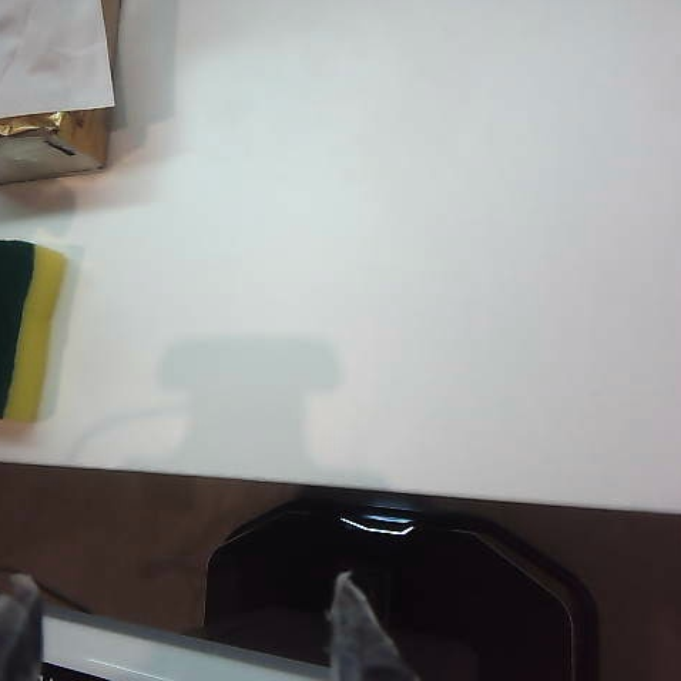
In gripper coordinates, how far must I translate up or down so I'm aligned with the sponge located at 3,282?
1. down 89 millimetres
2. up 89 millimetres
1
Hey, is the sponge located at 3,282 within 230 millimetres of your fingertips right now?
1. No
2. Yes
1
